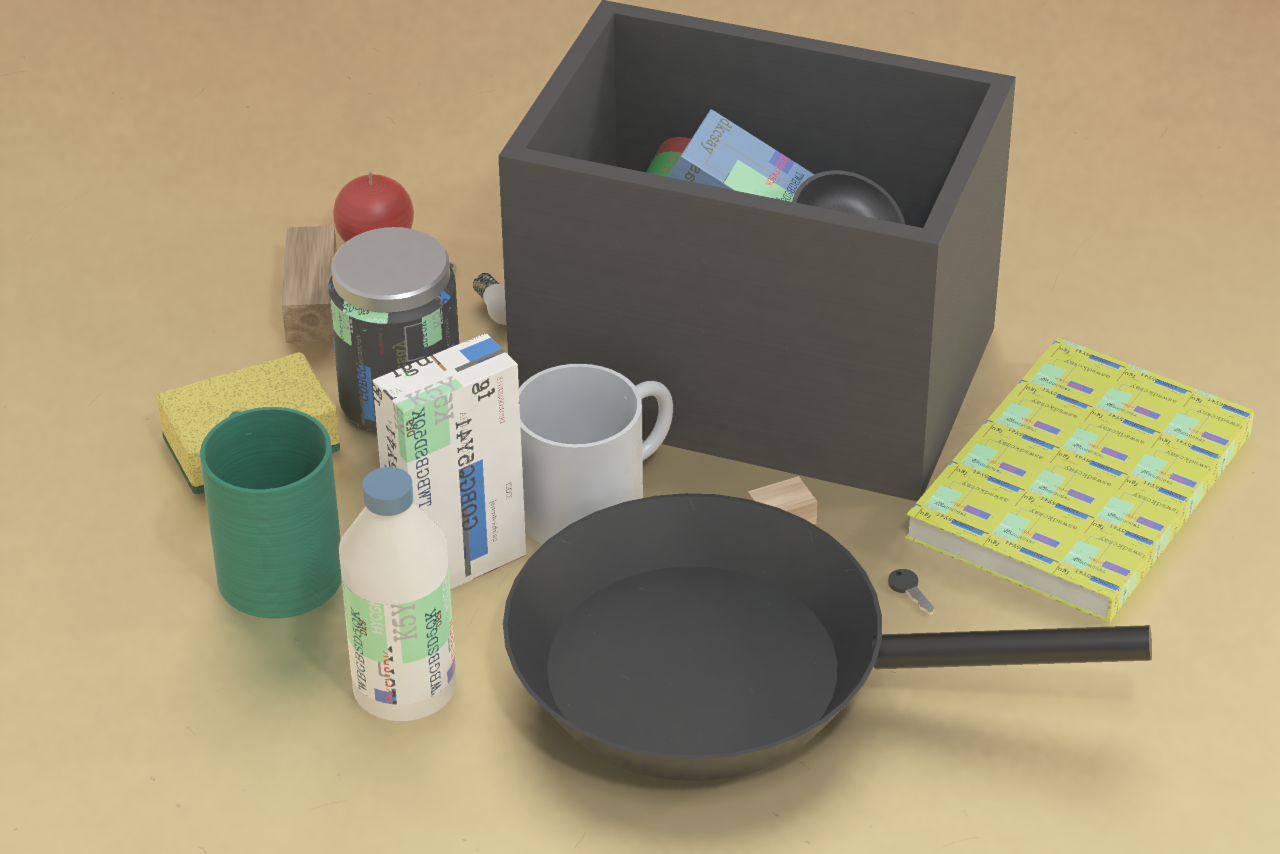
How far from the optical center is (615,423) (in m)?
2.048

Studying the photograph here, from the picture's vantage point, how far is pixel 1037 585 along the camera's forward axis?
1.990 meters

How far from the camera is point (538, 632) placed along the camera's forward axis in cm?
194.3

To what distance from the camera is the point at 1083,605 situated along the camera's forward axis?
1.977 meters

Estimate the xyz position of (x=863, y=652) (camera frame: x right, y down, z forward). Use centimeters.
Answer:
(14.1, 14.2, 190.7)

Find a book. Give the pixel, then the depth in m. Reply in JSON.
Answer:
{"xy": [1080, 478], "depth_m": 2.044}

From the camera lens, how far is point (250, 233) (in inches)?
90.46

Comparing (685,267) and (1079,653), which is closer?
(1079,653)

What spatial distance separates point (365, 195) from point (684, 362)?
0.327m

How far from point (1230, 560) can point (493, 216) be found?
2.092 feet

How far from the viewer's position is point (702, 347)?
203.9 cm

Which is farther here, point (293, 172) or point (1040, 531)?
point (293, 172)

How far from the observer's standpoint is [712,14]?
2523 millimetres

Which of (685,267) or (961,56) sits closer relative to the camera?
(685,267)

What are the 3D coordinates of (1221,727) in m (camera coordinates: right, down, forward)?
(0.365, 0.189, 1.897)

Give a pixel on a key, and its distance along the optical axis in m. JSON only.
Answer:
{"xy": [909, 588], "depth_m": 1.990}

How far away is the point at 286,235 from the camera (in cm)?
223.8

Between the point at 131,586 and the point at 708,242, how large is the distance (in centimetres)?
44.5

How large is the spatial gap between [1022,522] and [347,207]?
22.55 inches
